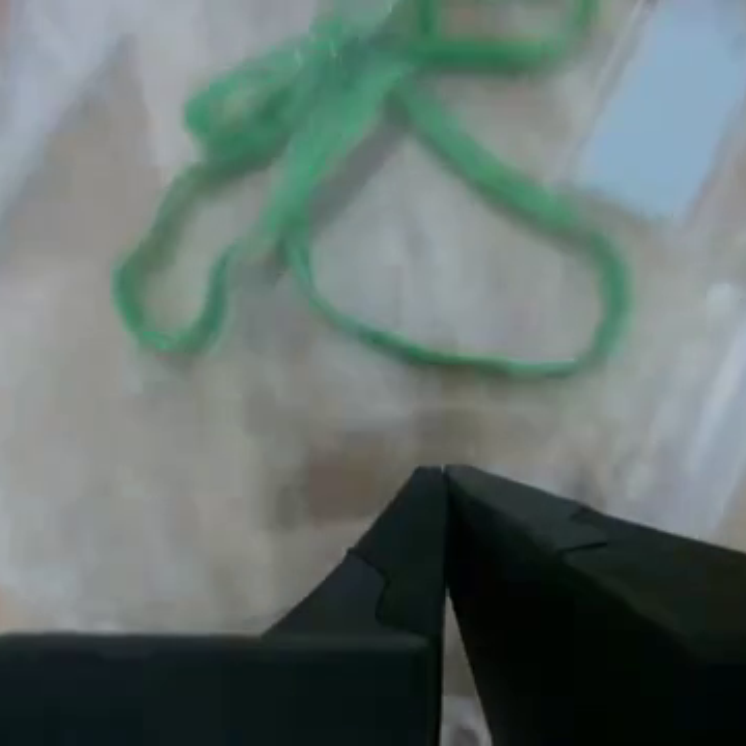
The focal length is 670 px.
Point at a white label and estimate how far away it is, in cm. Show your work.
Pixel: (649, 156)
Edges: (620, 74), (729, 129)
Apparent span = √((729 - 620)² + (129 - 74)²) = 122 px
Real span ≈ 2.3 cm
Distance from the camera = focal length × real span / apparent span = 670 × 2.3 / 122 = 12.6 cm
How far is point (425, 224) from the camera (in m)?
0.12
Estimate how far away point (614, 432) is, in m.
0.12
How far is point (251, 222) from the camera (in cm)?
12.4
